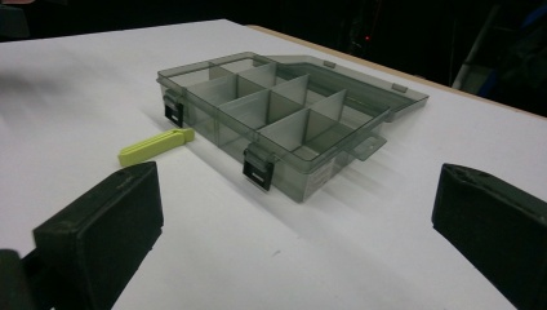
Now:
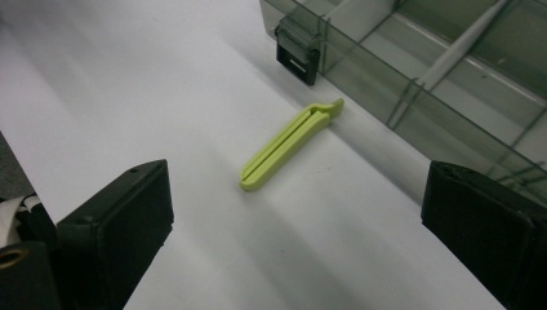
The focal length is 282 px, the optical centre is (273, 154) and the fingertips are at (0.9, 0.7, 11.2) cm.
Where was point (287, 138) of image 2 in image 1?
[153, 141]
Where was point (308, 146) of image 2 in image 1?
[169, 151]
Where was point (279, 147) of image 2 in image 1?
[147, 144]
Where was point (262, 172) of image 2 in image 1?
[133, 150]
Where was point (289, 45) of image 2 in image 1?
[169, 103]
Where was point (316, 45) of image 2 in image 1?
[181, 101]
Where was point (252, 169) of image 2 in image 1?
[127, 150]
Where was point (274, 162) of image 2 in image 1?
[142, 147]
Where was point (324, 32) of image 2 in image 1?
[185, 95]
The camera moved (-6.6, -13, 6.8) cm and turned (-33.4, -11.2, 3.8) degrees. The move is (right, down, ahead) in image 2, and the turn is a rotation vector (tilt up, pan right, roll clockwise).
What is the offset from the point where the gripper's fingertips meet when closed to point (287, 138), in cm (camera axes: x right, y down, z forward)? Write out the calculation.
Same point in image 1: (153, 141)
Lens distortion: small
With the camera's turn undone = (153, 141) rotated by (33.4, 11.2, -3.8) degrees = (190, -35)
Shift in y = -35 - 138 = -173 px
Pixels from centre = -35 - 154 = -189 px
Depth = (focal length * move down - pixels from centre * move ahead) / shift = (282 * (-13) - (-189) * 6.8) / (-173) = (-3666 - (-1285.2)) / (-173) = -2380.8 / (-173) = 13.8 cm
Right of the camera = (x - centre x) * depth / focal length = (287 - 273) * 13.8 / 282 = 0.7 cm
Down from the camera = (y - centre y) * depth / focal length = (138 - 154) * 13.8 / 282 = -0.8 cm
From the fingertips = (right, down, depth) - fingertips = (0.7, -0.8, 13.8) - (0.9, 0.7, 11.2) = (-0.2, -1.5, 2.6) cm
If I closed now, would that point be between the fingertips? no
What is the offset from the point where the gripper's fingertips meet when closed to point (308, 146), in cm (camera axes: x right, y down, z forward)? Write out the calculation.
Same point in image 1: (169, 151)
Lens distortion: small
With the camera's turn undone = (169, 151) rotated by (33.4, 11.2, -3.8) degrees = (210, -24)
Shift in y = -24 - 146 = -170 px
Pixels from centre = -24 - 154 = -178 px
Depth = (focal length * move down - pixels from centre * move ahead) / shift = (282 * (-13) - (-178) * 6.8) / (-170) = (-3666 - (-1210.4)) / (-170) = -2455.6 / (-170) = 14.4 cm
Right of the camera = (x - centre x) * depth / focal length = (308 - 273) * 14.4 / 282 = 1.8 cm
Down from the camera = (y - centre y) * depth / focal length = (146 - 154) * 14.4 / 282 = -0.4 cm
From the fingertips = (right, down, depth) - fingertips = (1.8, -0.4, 14.4) - (0.9, 0.7, 11.2) = (0.9, -1.1, 3.2) cm
If I closed now, would that point be between the fingertips? no
